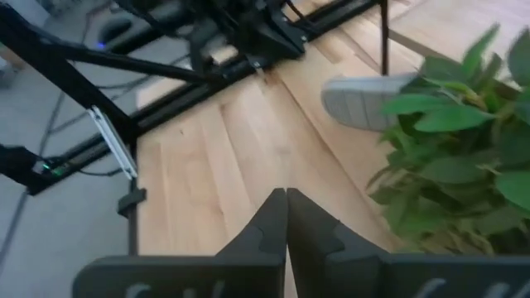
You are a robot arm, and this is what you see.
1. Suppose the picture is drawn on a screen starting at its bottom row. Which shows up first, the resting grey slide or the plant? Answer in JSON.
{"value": "the plant"}
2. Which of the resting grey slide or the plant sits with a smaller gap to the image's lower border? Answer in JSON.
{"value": "the plant"}
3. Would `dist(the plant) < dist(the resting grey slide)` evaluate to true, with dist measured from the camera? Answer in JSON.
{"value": "yes"}
